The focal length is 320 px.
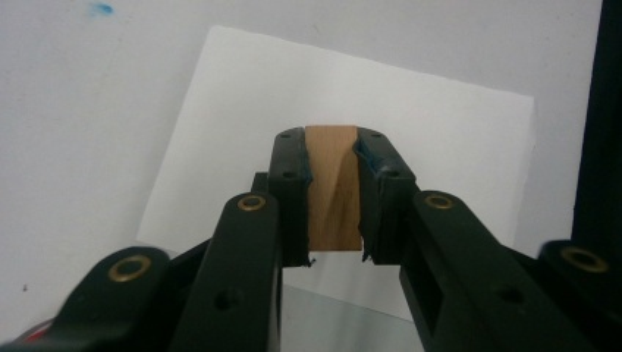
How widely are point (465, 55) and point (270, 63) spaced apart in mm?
88

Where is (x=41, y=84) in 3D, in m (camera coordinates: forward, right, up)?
(0.147, -0.125, 0.043)

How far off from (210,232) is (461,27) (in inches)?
5.65

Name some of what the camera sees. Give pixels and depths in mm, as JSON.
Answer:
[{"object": "small wooden block", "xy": [333, 188], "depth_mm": 100}]

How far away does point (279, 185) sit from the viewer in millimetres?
81

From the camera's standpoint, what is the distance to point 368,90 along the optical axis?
0.14 meters

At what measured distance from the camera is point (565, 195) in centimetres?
13.1

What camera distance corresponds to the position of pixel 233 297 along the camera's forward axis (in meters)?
0.05

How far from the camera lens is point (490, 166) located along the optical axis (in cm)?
13.4

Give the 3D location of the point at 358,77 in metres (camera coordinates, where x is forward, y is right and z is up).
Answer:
(0.142, 0.021, 0.044)

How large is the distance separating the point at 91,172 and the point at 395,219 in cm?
13.2

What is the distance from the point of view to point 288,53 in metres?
0.14

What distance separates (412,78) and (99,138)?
14.3 centimetres

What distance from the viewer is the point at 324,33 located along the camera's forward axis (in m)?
0.14

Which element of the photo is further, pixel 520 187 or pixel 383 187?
pixel 520 187

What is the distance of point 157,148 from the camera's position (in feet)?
0.46

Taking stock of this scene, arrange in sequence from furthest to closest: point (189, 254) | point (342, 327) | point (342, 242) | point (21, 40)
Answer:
point (21, 40)
point (342, 327)
point (342, 242)
point (189, 254)

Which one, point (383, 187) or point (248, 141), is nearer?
point (383, 187)
